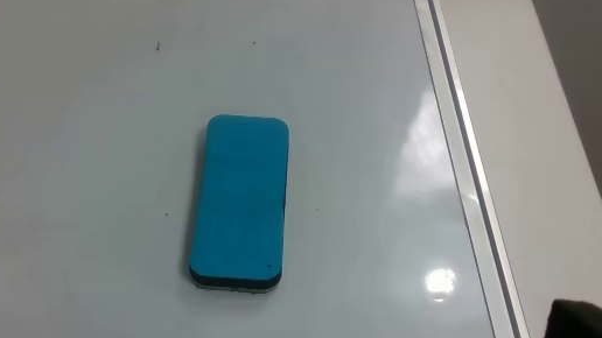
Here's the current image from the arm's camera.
Estimate the eraser at (239, 202)'s real width, not how big it looks in the image. Roughly is fine. Use a full sentence.
The physical width of the eraser at (239, 202) comes out to 5cm.
Distance of the eraser at (239, 202) from the lens? Roughly is fine. Use a full sentence.
Along the camera's viewing axis, the eraser at (239, 202) is 40cm out.
